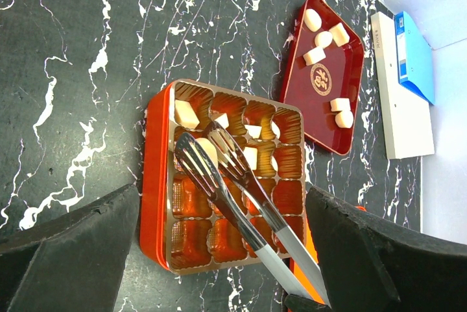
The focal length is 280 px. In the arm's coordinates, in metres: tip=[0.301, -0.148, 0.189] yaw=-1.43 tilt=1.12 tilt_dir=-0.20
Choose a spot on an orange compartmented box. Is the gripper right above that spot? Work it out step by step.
Orange compartmented box: pixel (191, 240)
Where the gripper would land: (130, 194)
Error right in the image ~ 0.059 m
Error up in the image ~ -0.048 m
Image right, in the arm's axes = (cos(yaw), sin(yaw)) = (cos(-1.43), sin(-1.43)) = (0.140, -0.990)
Image up, in the arm's axes = (-sin(yaw), cos(yaw)) = (0.990, 0.140)
Move = error right * image right + error up * image up = 0.059 * (0.140, -0.990) + (-0.048) * (0.990, 0.140) = (-0.039, -0.065) m
Goal = tip + move = (0.301, -0.148) + (-0.039, -0.065) = (0.262, -0.213) m
Distance to move = sqrt((-0.039)**2 + (-0.065)**2) = 0.076 m
Lined up (within 0.02 m)? 0.076 >= 0.02, so no
